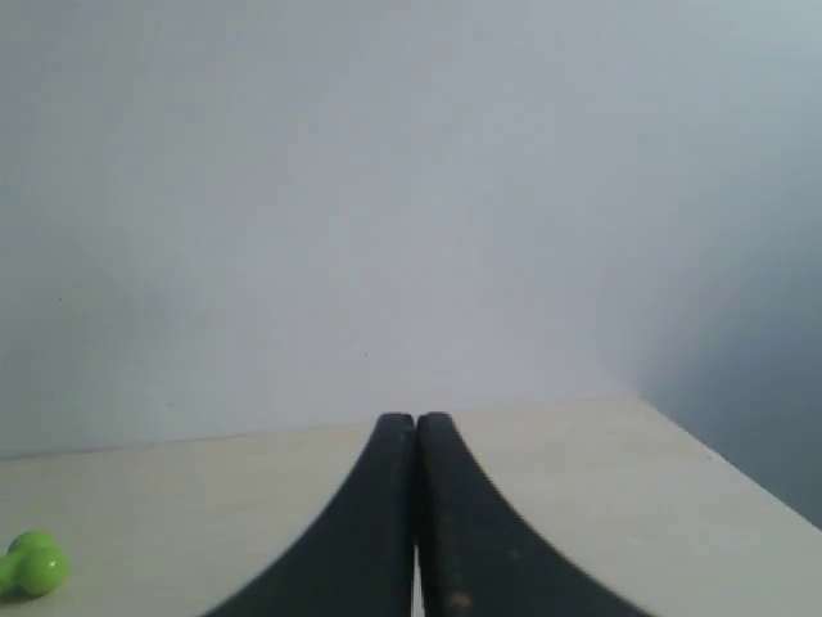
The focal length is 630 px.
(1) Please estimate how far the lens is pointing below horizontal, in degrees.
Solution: 16 degrees
